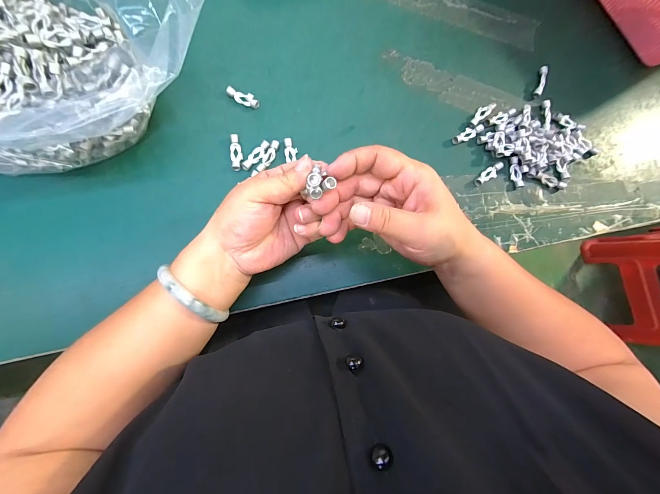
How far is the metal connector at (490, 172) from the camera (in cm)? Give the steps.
Edges: (474, 182), (503, 165)
Physical span ≈ 3.8 cm
Apparent span = sqrt((503 - 474)^2 + (182 - 165)^2) = 34 px
Focal length ≈ 300 px
Depth = focal length * physical span / apparent span = 300 * 3.8 / 34 = 33.5 cm
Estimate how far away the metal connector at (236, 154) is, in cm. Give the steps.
Edges: (234, 133), (238, 171)
Physical span ≈ 4.0 cm
Apparent span = sqrt((238 - 234)^2 + (171 - 133)^2) = 38 px
Depth = focal length * physical span / apparent span = 300 * 4.0 / 38 = 31.6 cm
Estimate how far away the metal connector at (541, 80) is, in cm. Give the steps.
Edges: (545, 65), (536, 98)
Physical span ≈ 4.1 cm
Apparent span = sqrt((545 - 536)^2 + (98 - 65)^2) = 34 px
Depth = focal length * physical span / apparent span = 300 * 4.1 / 34 = 36.2 cm
